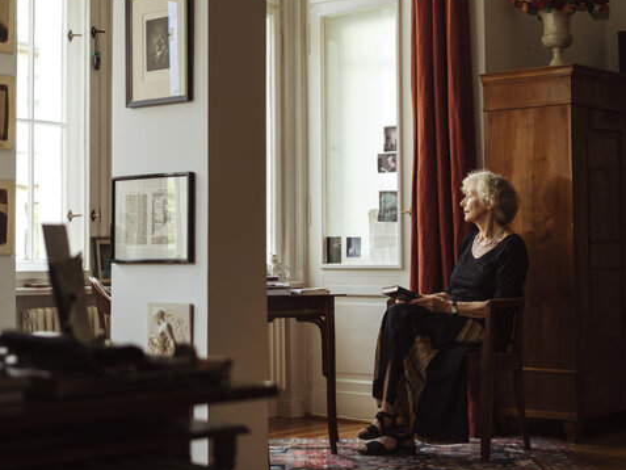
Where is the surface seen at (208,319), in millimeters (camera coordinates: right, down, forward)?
(-382, 308, 3903)

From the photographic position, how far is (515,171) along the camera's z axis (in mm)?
5862

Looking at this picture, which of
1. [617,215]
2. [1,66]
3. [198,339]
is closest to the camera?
[198,339]

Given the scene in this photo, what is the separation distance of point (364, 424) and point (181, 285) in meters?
2.58

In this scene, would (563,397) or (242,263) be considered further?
(563,397)

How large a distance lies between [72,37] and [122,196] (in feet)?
5.94

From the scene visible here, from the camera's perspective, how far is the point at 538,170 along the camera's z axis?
5.78 m

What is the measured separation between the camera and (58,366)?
75.5 inches

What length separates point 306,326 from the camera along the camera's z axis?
21.5 feet

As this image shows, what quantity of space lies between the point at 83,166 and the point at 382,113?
187 centimetres

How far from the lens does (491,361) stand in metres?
5.08

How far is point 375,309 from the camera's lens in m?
6.41

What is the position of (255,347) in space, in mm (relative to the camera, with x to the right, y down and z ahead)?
(-219, 425, 4071)

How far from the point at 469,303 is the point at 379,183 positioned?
4.86ft

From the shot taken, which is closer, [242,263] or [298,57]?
[242,263]

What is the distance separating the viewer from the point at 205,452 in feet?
12.9

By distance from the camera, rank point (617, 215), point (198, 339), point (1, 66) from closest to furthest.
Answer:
point (198, 339) < point (1, 66) < point (617, 215)

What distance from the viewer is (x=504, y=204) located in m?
5.47

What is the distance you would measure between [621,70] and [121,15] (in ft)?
12.0

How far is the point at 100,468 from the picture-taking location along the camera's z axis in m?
2.07

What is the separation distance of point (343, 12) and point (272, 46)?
1.59 feet

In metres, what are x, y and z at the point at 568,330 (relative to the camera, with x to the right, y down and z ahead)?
(1.34, 0.50, 5.64)
